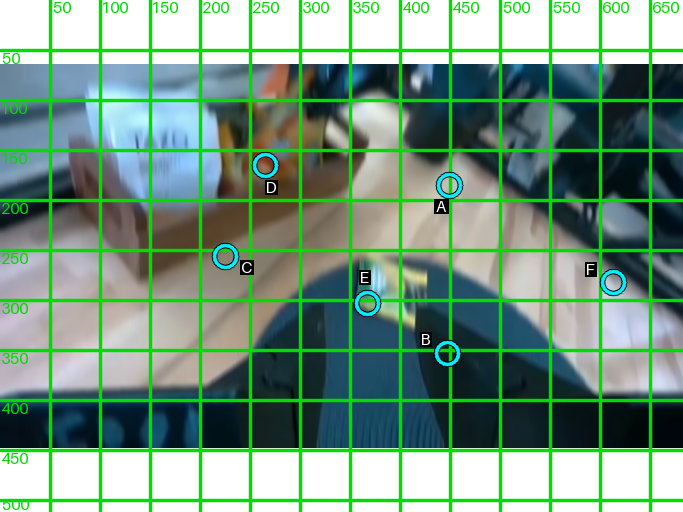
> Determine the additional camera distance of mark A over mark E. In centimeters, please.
approx. 21.4cm
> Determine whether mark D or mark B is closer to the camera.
mark B
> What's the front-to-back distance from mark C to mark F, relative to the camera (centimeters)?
approx. 27.7cm
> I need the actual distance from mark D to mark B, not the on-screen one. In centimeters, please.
approx. 25.1cm
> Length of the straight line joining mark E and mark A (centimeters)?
approx. 29.4cm
